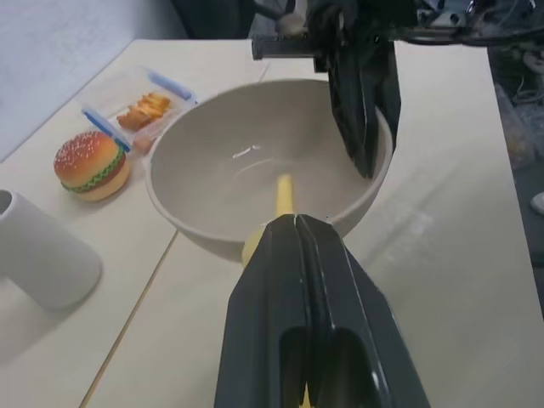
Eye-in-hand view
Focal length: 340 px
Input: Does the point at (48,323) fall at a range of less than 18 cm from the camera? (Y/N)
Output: N
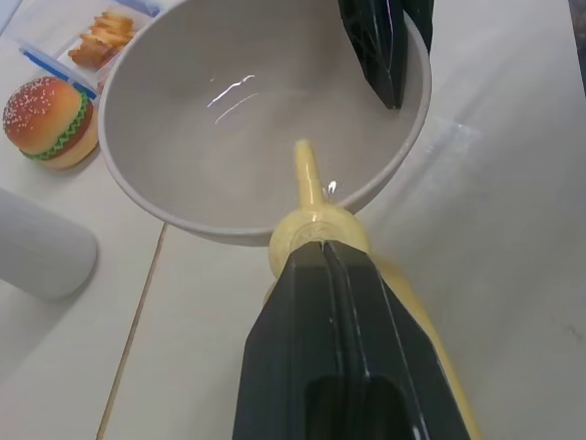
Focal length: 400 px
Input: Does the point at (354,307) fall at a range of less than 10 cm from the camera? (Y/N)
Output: Y
